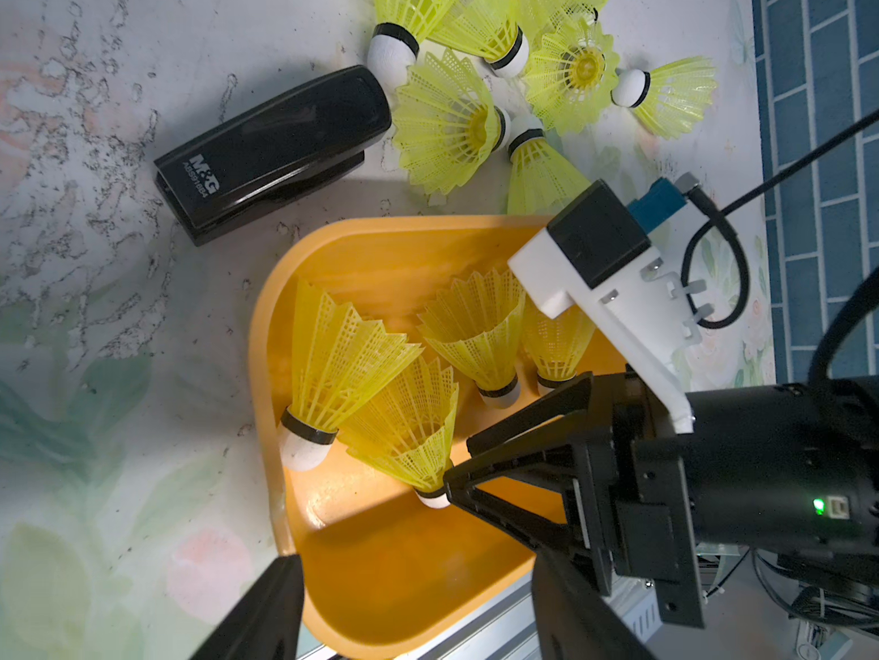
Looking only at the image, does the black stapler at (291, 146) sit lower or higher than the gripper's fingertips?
Higher.
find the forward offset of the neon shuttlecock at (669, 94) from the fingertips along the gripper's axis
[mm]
Around 334 millimeters.
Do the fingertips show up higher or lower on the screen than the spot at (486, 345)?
Lower.
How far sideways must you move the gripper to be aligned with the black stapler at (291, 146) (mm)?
Left 53 millimeters.
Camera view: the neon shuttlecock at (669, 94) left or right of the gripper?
Right.
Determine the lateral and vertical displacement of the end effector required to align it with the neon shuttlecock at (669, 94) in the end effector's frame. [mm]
Right 225 millimeters; up 121 millimeters.
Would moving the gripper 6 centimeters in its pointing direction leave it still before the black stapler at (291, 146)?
Yes.
